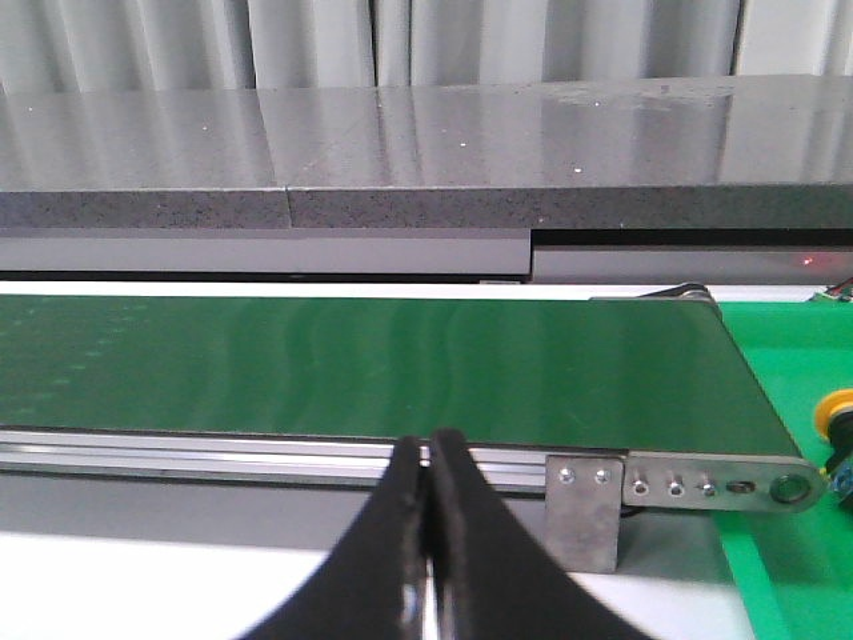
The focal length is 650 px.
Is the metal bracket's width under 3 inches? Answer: Yes.
